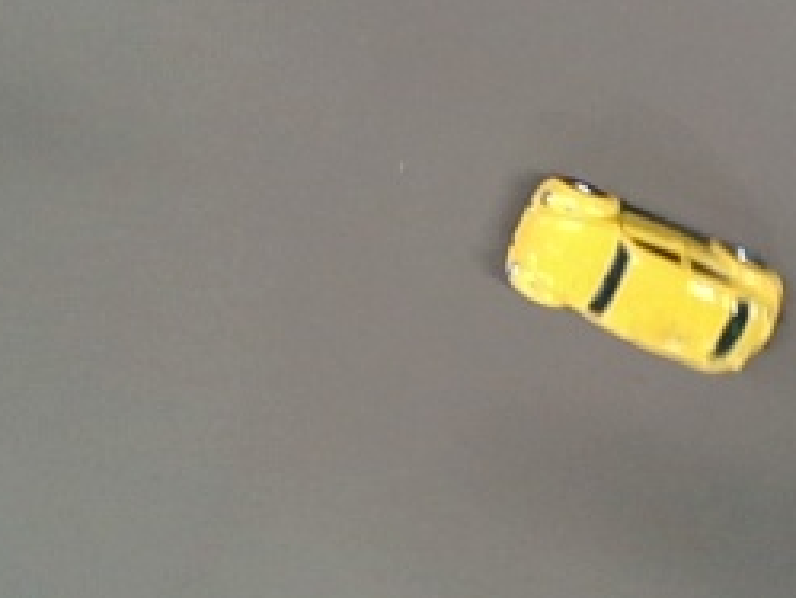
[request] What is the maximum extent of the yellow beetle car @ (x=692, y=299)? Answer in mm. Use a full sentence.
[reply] A ruler laid along the yellow beetle car @ (x=692, y=299) would read about 103 mm.
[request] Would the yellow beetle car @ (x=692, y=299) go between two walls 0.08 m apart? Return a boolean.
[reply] true
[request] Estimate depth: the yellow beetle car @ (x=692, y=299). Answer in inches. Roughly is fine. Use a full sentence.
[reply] Along the camera's viewing axis, the yellow beetle car @ (x=692, y=299) is 18 in out.
